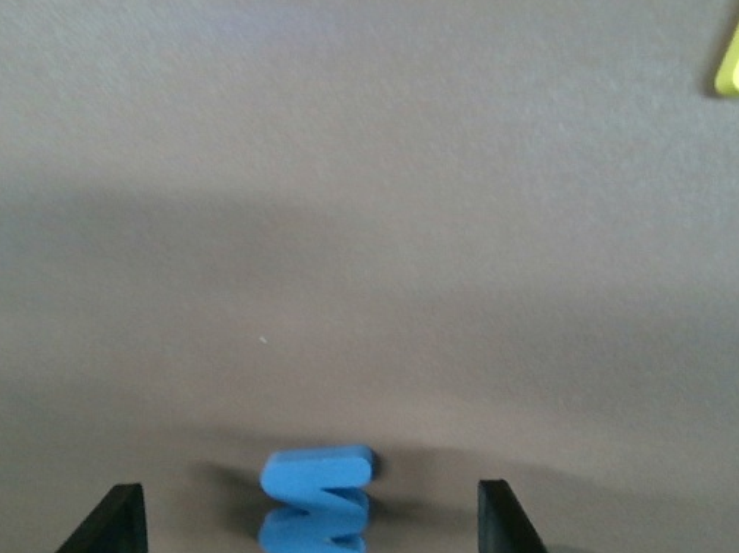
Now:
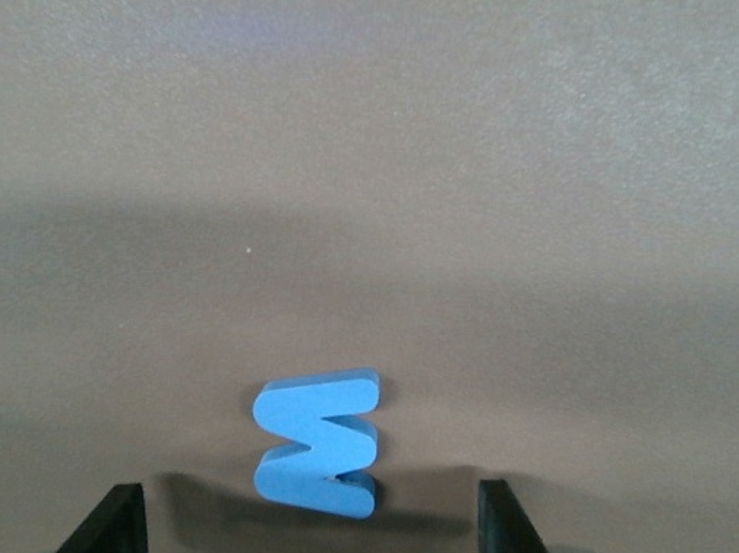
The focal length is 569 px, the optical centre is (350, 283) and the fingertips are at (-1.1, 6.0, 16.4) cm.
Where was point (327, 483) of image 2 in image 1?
[322, 543]
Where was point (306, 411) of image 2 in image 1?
[308, 481]
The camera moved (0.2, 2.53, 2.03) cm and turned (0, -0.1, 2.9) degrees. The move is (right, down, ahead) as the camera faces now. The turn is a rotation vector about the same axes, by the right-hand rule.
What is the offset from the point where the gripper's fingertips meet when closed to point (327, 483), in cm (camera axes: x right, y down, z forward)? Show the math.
Match in image 1: (322, 543)
Lens distortion: small
Without the rotation = (322, 543) rotated by (0, 0.1, -2.9) degrees = (336, 544)
Shift in y = 544 − 483 = 61 px
Pixels from centre = 544 − 283 = 261 px
Depth = (focal length × move down − pixels from centre × move ahead) ÷ shift = (569 × 2.53 − 261 × 2.03) ÷ 61 = (1439.57 − 529.83) ÷ 61 = 909.74 ÷ 61 = 14.9 cm
Right of the camera = (x − centre x) × depth ÷ focal length = (327 − 350) × 14.9 ÷ 569 = -0.6 cm
Down from the camera = (y − centre y) × depth ÷ focal length = (483 − 283) × 14.9 ÷ 569 = 5.2 cm
Offset = (right, down, depth) − fingertips = (-0.6, 5.2, 14.9) − (-1.1, 6.0, 16.4) = (0.5, -0.8, -1.5) cm
Between the fingers? yes
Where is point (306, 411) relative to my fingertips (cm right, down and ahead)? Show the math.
Match in image 1: (308, 481)
Lens distortion: small
Without the rotation = (308, 481) rotated by (0, 0.1, -2.9) degrees = (319, 483)
Shift in y = 483 − 411 = 72 px
Pixels from centre = 483 − 283 = 200 px
Depth = (focal length × move down − pixels from centre × move ahead) ÷ shift = (569 × 2.53 − 200 × 2.03) ÷ 72 = (1439.57 − 406) ÷ 72 = 1033.57 ÷ 72 = 14.4 cm
Right of the camera = (x − centre x) × depth ÷ focal length = (306 − 350) × 14.4 ÷ 569 = -1.1 cm
Down from the camera = (y − centre y) × depth ÷ focal length = (411 − 283) × 14.4 ÷ 569 = 3.2 cm
Offset = (right, down, depth) − fingertips = (-1.1, 3.2, 14.4) − (-1.1, 6.0, 16.4) = (0.0, -2.8, -2.0) cm
Between the fingers? no
